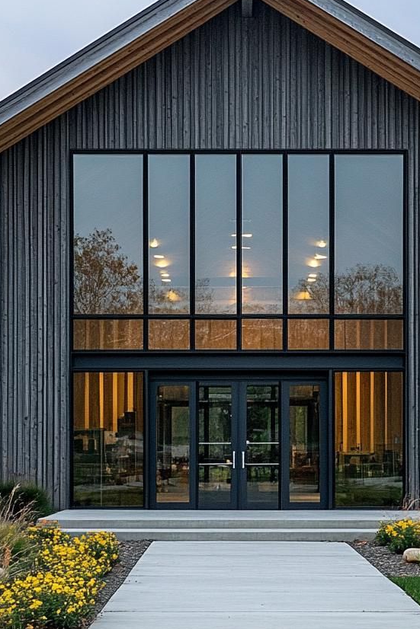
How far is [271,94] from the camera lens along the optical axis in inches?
733

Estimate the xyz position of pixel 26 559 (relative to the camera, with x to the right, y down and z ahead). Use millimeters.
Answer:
(-1901, 2535, 11947)

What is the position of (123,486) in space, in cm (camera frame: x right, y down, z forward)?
(-140, 276, 1849)

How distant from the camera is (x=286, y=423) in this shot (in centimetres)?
1858

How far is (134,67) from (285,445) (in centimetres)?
663

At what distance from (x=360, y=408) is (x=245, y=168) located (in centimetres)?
435

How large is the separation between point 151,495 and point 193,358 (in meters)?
2.31

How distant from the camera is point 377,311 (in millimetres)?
18537

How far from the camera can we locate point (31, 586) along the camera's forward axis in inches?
396

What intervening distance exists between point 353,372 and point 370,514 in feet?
7.59

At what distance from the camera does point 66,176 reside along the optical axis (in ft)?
61.2

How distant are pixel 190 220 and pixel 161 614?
927cm

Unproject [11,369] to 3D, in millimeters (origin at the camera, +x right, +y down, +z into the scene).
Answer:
(-3221, 892, 18577)

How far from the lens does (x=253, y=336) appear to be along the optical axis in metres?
18.5

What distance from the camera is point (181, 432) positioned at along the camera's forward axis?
733 inches

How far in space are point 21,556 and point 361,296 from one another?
812cm

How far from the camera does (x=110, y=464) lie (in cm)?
1848

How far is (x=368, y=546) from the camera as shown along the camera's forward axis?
15.5 m
